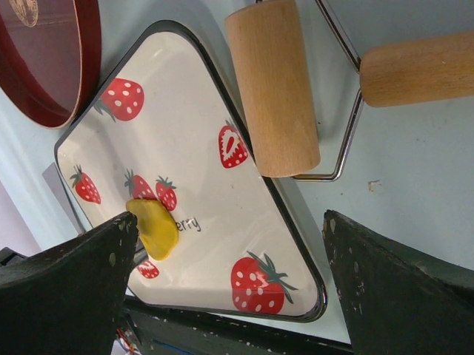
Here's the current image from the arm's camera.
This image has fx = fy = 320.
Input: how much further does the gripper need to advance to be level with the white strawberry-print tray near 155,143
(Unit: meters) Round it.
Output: 0.14m
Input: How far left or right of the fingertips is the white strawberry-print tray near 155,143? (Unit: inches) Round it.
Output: left by 3in
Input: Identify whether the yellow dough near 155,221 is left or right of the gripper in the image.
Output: left
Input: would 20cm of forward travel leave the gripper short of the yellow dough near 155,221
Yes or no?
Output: no
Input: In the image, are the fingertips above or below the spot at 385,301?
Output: above
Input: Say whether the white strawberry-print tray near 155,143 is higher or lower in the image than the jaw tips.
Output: higher
